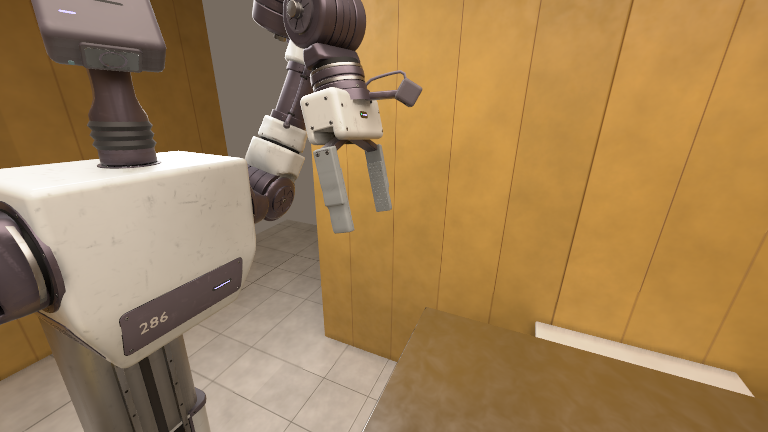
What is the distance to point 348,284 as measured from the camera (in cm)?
194.9

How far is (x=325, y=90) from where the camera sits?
1.026 feet

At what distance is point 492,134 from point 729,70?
0.73 m

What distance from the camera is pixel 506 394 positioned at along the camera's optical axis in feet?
2.63

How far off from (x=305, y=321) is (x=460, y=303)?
127.3 centimetres

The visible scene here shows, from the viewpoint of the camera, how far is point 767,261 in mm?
1088

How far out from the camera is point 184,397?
68.4 cm

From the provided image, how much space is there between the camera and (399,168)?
155.2 centimetres

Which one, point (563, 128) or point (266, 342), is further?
point (266, 342)

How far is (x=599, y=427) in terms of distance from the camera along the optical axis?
28.45 inches

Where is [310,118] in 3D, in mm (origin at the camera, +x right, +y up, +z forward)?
(-78, 103, 325)

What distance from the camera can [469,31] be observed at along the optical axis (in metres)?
1.24

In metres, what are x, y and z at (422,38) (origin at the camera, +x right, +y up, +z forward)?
(0.165, 0.763, 1.317)

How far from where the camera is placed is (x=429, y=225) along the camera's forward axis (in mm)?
1585

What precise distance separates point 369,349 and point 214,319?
1248 mm

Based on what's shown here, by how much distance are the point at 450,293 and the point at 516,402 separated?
884 millimetres

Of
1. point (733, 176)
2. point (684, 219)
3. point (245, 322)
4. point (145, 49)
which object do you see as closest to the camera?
point (145, 49)

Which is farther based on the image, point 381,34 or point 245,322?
point 245,322

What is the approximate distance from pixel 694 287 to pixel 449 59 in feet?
4.38

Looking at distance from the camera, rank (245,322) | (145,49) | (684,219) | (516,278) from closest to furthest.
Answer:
(145,49), (684,219), (516,278), (245,322)

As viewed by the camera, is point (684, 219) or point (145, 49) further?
point (684, 219)

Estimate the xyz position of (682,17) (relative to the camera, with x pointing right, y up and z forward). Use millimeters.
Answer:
(958, 637, 984)

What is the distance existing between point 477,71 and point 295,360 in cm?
195.7
